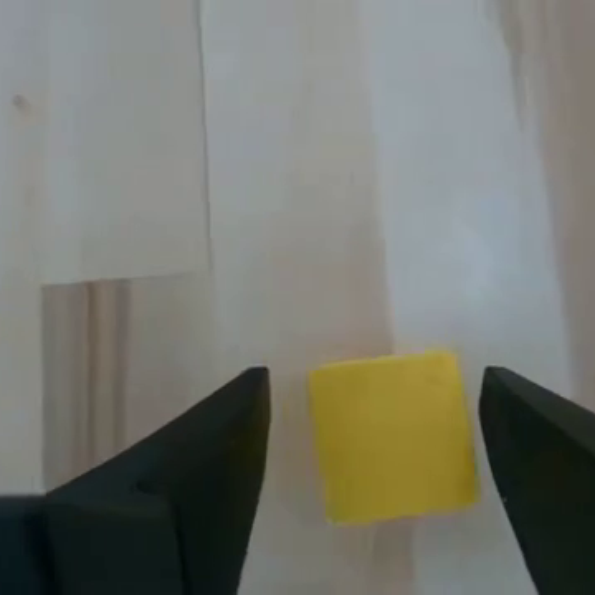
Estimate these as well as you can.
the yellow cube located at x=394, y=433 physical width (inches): 1.2
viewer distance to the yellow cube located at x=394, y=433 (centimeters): 10.6
